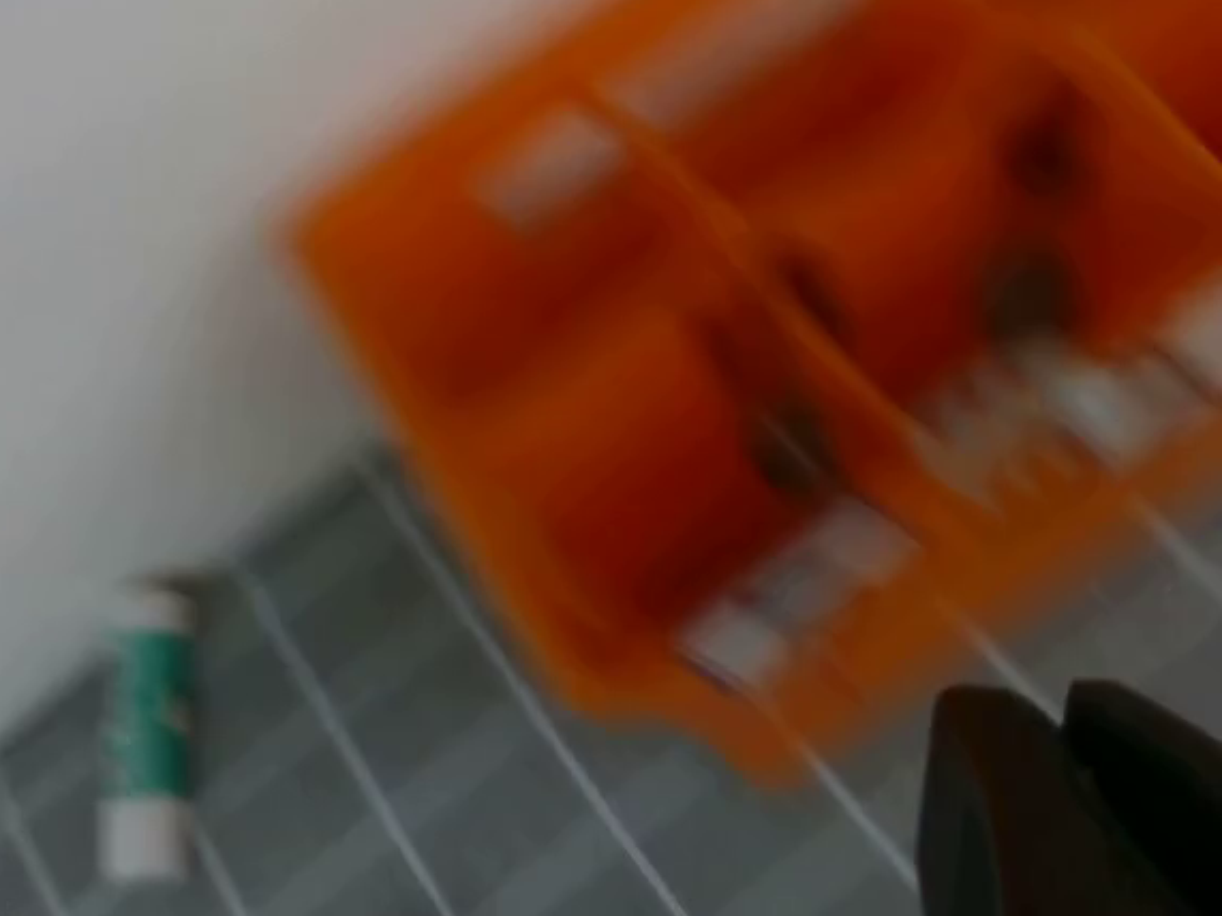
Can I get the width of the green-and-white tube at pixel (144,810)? The green-and-white tube at pixel (144,810) has a width of 2.4 centimetres.
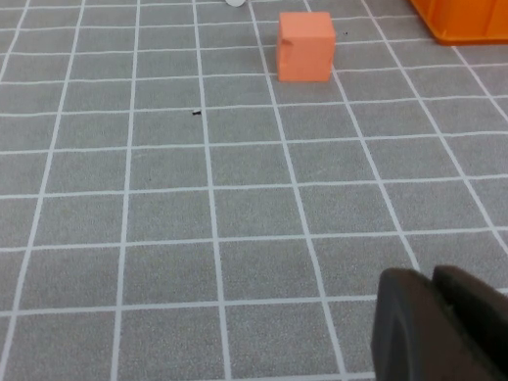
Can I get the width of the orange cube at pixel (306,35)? The orange cube at pixel (306,35) has a width of 3.5 centimetres.
